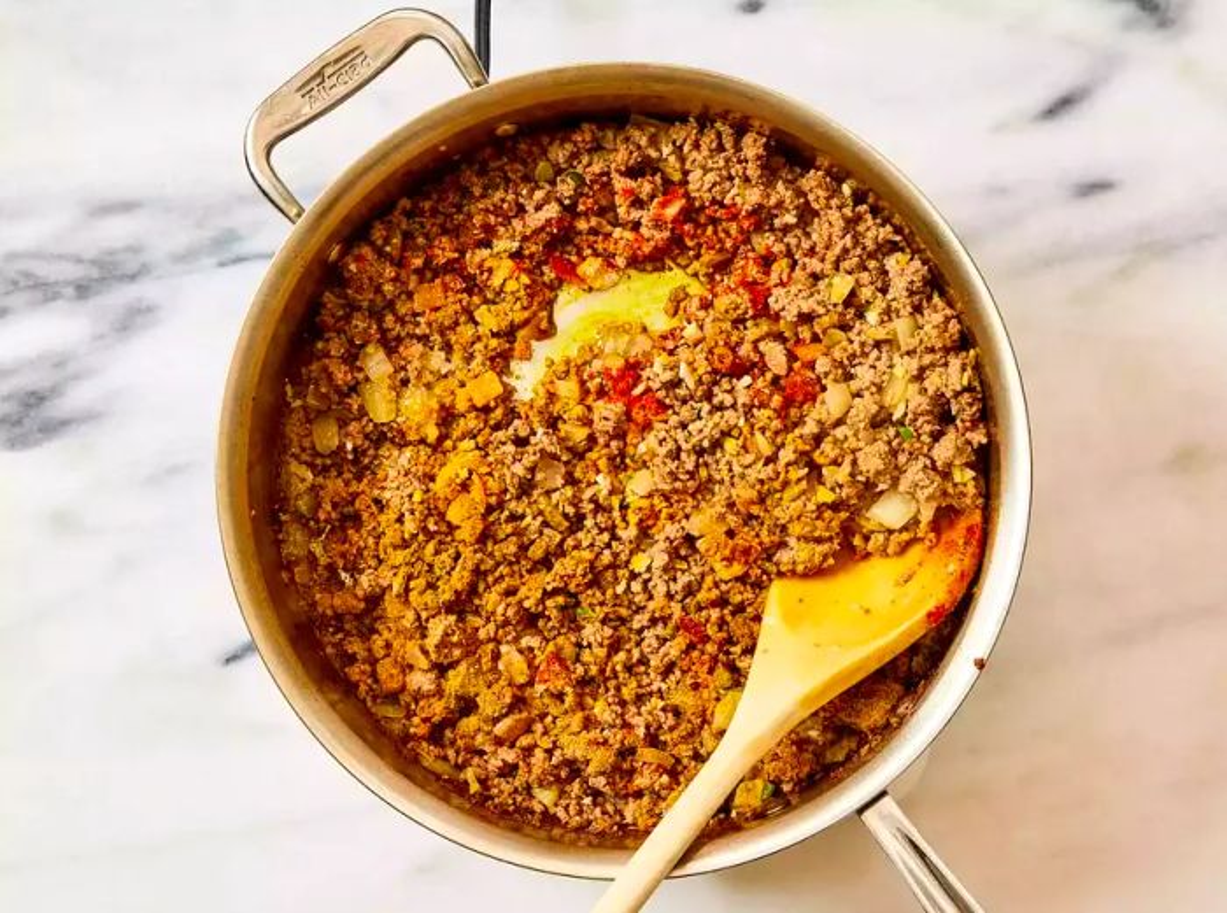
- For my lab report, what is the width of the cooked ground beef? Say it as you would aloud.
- Ten inches.
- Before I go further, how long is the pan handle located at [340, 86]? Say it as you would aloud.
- Three inches.
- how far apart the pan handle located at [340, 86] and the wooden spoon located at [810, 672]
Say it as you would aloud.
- Ten inches.
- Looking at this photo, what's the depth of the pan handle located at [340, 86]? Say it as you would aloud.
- Twenty-nine inches.
